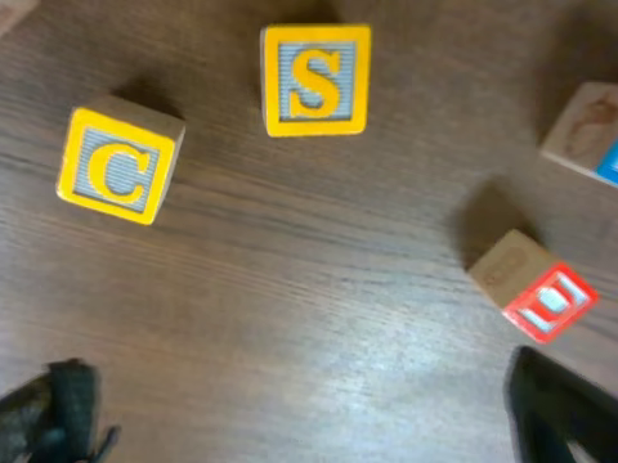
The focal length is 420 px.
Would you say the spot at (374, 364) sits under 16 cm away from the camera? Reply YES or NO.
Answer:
NO
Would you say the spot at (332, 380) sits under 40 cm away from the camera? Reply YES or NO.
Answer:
YES
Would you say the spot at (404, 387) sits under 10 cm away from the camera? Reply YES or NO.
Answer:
NO
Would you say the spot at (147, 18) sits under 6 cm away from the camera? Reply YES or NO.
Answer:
NO
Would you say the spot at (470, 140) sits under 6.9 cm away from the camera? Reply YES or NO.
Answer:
NO
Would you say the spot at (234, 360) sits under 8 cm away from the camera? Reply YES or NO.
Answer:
NO
